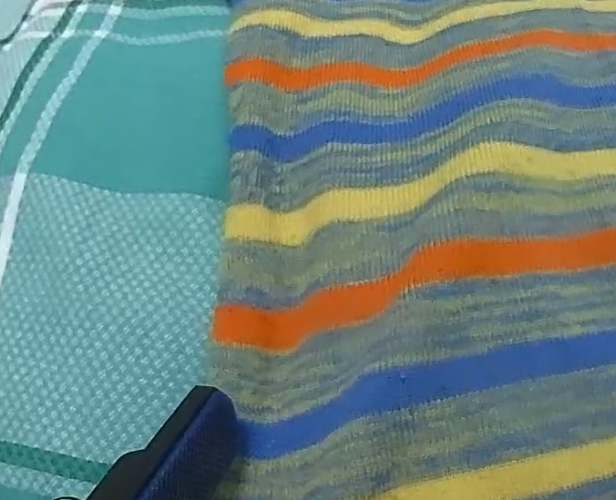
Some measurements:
<question>What's farther from the viewpoint: pixel (x=142, y=107) or pixel (x=532, y=377)?</question>
<answer>pixel (x=142, y=107)</answer>
<question>Tell me how far into the scene pixel (x=55, y=453) sits, measured from the camera. Use mm.</question>
<answer>about 124 millimetres</answer>
<question>Estimate how far from the lens pixel (x=464, y=288) is. Use mm.</question>
<answer>about 129 millimetres</answer>
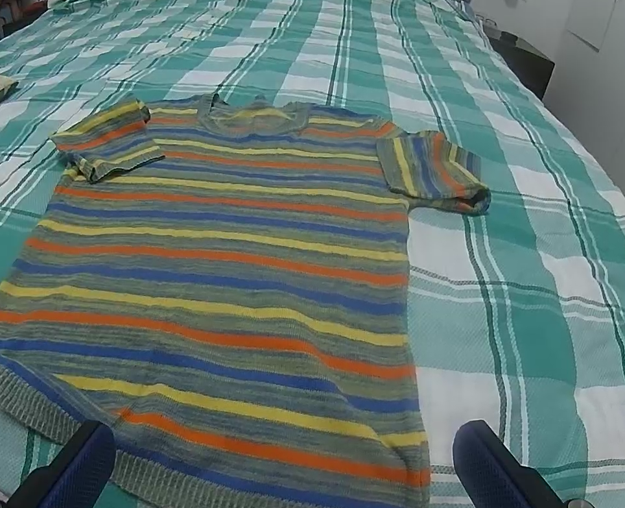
<question>What's farther from the viewpoint: pixel (x=78, y=105) or pixel (x=294, y=494)?</question>
<answer>pixel (x=78, y=105)</answer>
<question>Tell me how far into the scene pixel (x=190, y=205) sits, measured from the camera. Use mm.</question>
<answer>about 381 millimetres</answer>
<question>Estimate how far from the lens pixel (x=76, y=79) is. Use mm.</question>
<answer>about 630 millimetres</answer>
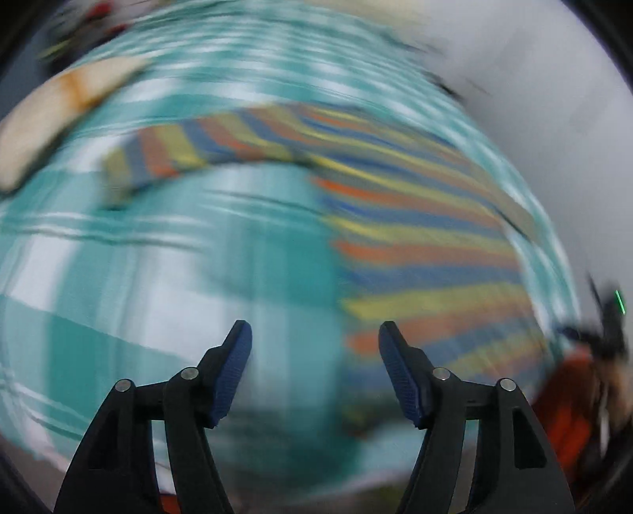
<question>What's farther from the viewpoint: pixel (x=203, y=227) or pixel (x=321, y=80)?</question>
<answer>pixel (x=321, y=80)</answer>
<question>Tell me how far into the scene pixel (x=503, y=227) sits, measured from the camera. Use mm.</question>
<answer>about 368 millimetres</answer>
<question>Estimate how far from the lens pixel (x=194, y=259) is. Use mm.</question>
<answer>about 172 millimetres</answer>
